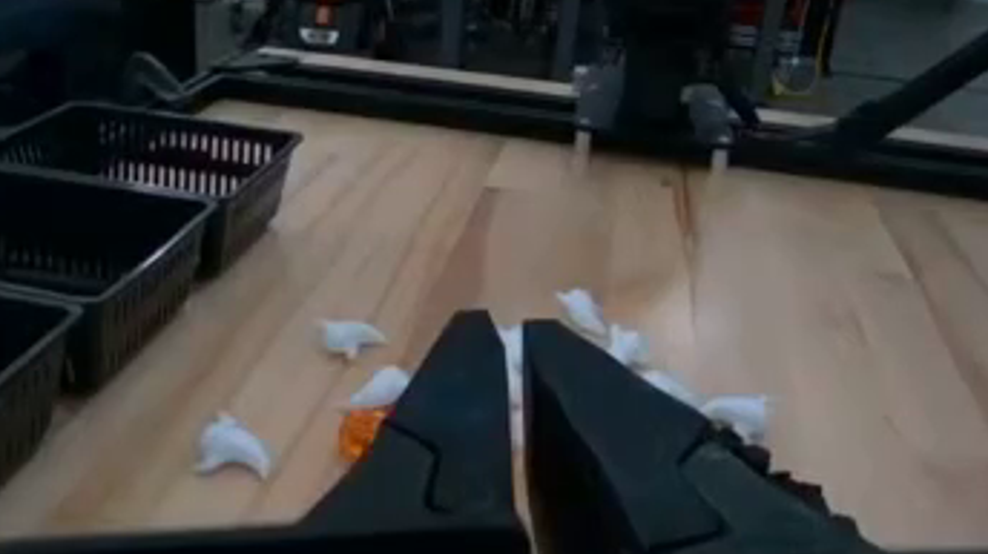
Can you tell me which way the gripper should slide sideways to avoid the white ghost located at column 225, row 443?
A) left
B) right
B
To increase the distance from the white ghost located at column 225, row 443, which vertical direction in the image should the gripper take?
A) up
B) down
A
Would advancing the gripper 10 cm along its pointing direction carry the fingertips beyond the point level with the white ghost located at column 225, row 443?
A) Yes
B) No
B
